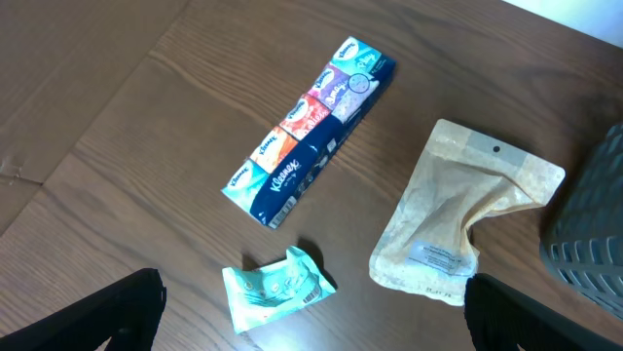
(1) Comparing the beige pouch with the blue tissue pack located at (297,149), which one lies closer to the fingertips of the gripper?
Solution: blue tissue pack
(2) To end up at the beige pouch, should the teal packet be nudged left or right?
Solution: right
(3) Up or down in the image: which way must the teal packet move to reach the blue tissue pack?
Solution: up
